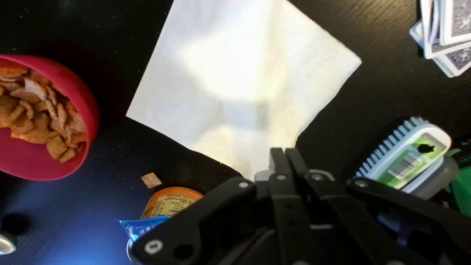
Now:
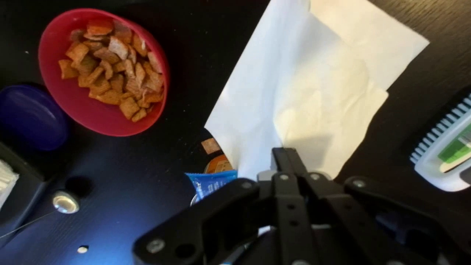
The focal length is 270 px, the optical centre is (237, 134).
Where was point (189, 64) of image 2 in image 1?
[119, 101]
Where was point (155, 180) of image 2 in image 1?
[97, 215]
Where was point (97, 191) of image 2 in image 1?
[36, 228]
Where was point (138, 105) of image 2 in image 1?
[65, 145]
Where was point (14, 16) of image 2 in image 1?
out of view
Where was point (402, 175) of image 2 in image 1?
hidden
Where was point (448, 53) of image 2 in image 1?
[373, 90]
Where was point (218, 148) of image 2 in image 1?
[159, 183]
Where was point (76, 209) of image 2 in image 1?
[13, 249]
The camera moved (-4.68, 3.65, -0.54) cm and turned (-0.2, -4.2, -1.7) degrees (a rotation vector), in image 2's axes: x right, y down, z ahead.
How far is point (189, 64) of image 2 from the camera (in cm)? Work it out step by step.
Match in image 1: (119, 101)
Lens distortion: small
Without the rotation = (119, 101) rotated by (0.2, 4.2, 1.7) degrees = (143, 98)
Shift in x = 143 − 189 = -46 px
Pixels from centre = 143 − 237 = -94 px
Depth = (focal length × move right − pixels from centre × move ahead) / shift = (270 × (-4.68) − (-94) × (-0.54)) / (-46) = (-1263.6 − 50.76) / (-46) = -1314.36 / (-46) = 28.6 cm
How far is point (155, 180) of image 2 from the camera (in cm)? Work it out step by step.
Match in image 1: (97, 215)
Lens distortion: small
Without the rotation = (97, 215) rotated by (0.2, 4.2, 1.7) degrees = (119, 207)
Shift in x = 119 − 155 = -36 px
Pixels from centre = 119 − 237 = -118 px
Depth = (focal length × move right − pixels from centre × move ahead) / shift = (270 × (-4.68) − (-118) × (-0.54)) / (-36) = (-1263.6 − 63.72) / (-36) = -1327.32 / (-36) = 36.9 cm
